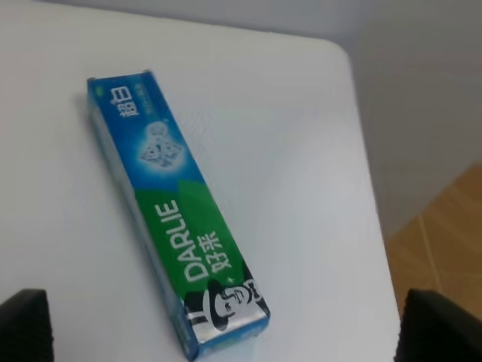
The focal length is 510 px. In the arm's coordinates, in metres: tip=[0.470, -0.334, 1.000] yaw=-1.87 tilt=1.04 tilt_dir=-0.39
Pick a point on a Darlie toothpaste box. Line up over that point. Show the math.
Darlie toothpaste box: at (174, 234)
Where the gripper would land: below the image
Error right in the image ≈ 0.005 m
Error up in the image ≈ 0.148 m
Image right, in the arm's axes = (cos(yaw), sin(yaw)) = (cos(-1.87), sin(-1.87)) = (-0.295, -0.956)
Image up, in the arm's axes = (-sin(yaw), cos(yaw)) = (0.956, -0.295)
Move = error right × image right + error up × image up = 0.005 × (-0.295, -0.956) + 0.148 × (0.956, -0.295) = (0.140, -0.048) m
New position = tip + move = (0.470, -0.334) + (0.140, -0.048) = (0.610, -0.382) m
Length of the move = √(0.140² + (-0.048)²) = 0.148 m
Lined up before the move (within 0.02 m)? 0.148 ≥ 0.02, so no
